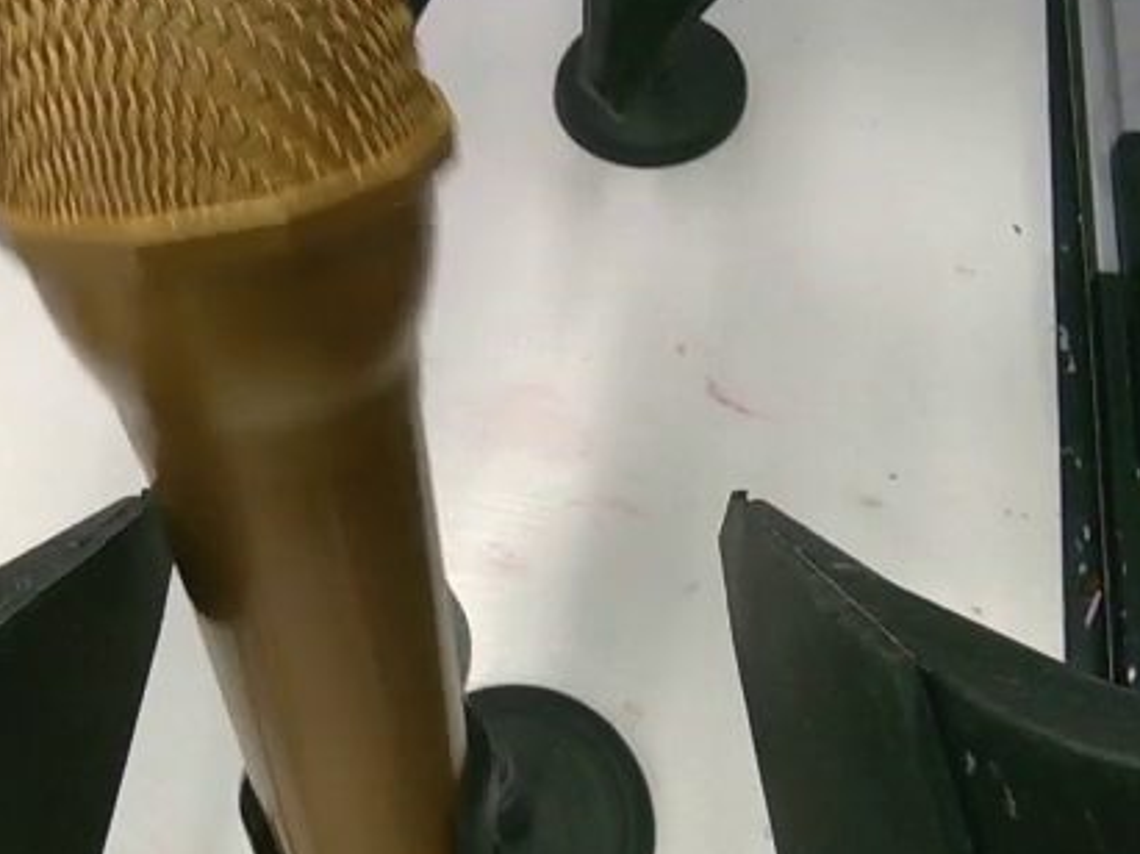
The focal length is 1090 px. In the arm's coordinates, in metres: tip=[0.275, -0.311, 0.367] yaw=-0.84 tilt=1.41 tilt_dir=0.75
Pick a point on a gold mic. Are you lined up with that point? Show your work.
Gold mic: pixel (214, 123)
Going straight down, the gripper lands at: (443, 529)
Gap right in the image ≈ -0.009 m
Gap up in the image ≈ 0.005 m
Image right, in the arm's axes = (cos(yaw), sin(yaw)) = (cos(-0.84), sin(-0.84)) = (0.667, -0.745)
Image up, in the arm's axes = (-sin(yaw), cos(yaw)) = (0.745, 0.667)
Move = gap right × image right + gap up × image up = -0.009 × (0.667, -0.745) + 0.005 × (0.745, 0.667) = (-0.002, 0.010) m
Goal = tip + move = (0.275, -0.311) + (-0.002, 0.010) = (0.273, -0.301) m
Distance to move = √((-0.002)² + 0.010²) = 0.010 m
Lined up (within 0.02 m)? 0.010 < 0.02, so yes
